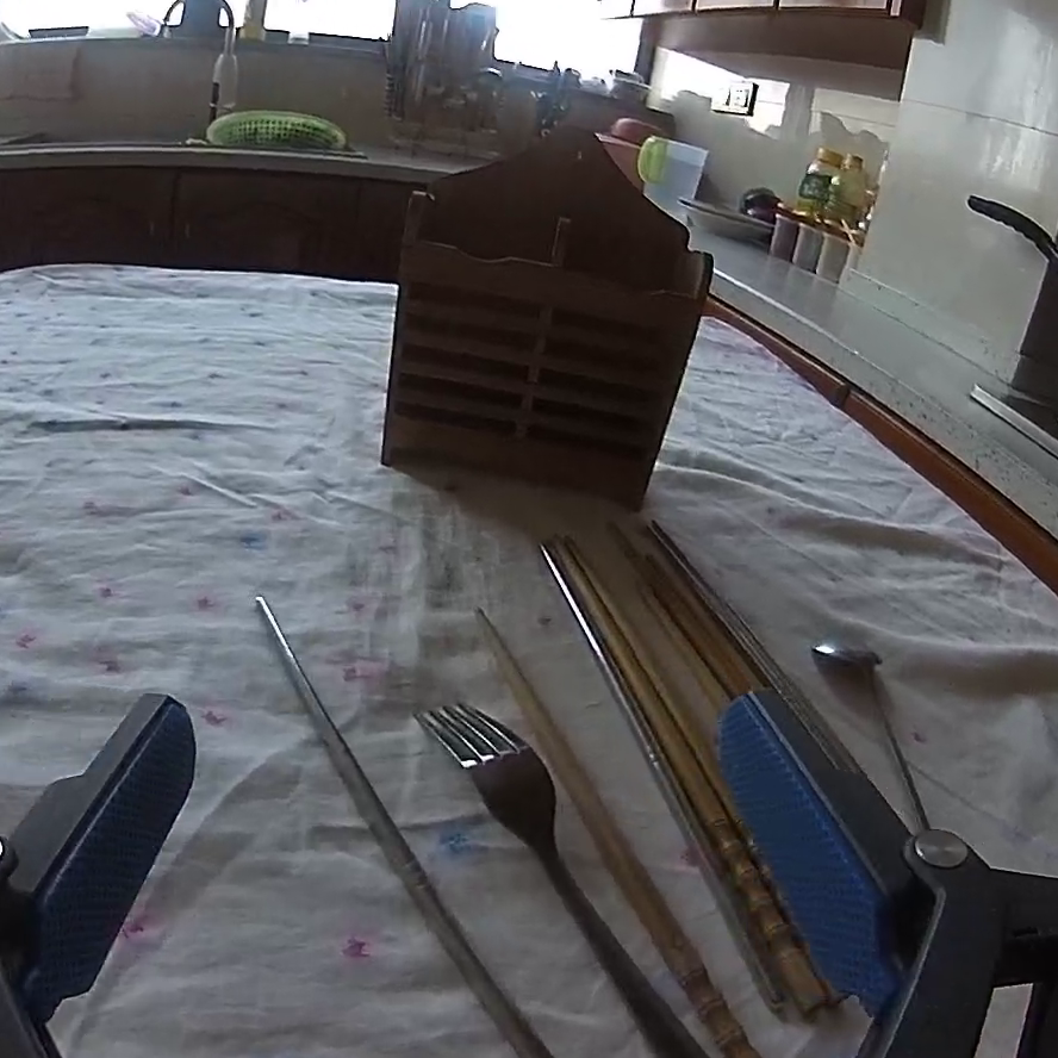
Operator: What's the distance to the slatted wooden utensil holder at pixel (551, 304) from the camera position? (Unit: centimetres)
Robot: Approx. 36.5cm
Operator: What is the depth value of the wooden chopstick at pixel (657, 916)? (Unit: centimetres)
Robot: Approx. 18.7cm
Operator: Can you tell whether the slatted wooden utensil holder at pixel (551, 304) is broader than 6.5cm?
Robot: Yes
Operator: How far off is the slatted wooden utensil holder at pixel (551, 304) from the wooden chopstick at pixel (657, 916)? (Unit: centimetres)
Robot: Approx. 28.5cm
